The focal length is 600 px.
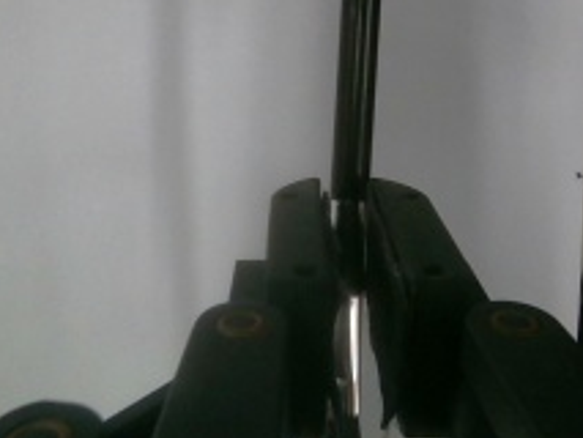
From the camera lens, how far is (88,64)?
6.08 inches

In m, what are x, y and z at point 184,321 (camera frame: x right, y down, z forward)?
(-0.028, 0.027, 0.157)

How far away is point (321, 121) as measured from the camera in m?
0.17

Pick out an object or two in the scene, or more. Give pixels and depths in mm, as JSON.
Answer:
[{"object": "rod", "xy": [359, 28], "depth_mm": 97}]

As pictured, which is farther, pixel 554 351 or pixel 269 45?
pixel 269 45

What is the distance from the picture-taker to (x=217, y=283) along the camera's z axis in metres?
0.16

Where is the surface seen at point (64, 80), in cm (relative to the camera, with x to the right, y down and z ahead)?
(-6.0, -3.6, 15.3)

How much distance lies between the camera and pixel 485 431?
0.07 m

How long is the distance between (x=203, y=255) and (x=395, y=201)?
2.80 inches

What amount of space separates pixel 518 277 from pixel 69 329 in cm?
12.5

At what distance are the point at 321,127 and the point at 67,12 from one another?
75 mm

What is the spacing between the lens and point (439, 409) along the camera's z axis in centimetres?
8.0

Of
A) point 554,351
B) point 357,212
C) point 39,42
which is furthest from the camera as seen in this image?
point 39,42

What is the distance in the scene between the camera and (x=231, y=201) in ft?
0.53

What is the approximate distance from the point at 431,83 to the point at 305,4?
0.141 ft

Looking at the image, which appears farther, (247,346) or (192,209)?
(192,209)

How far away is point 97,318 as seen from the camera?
0.15 metres

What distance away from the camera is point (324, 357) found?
0.262 feet
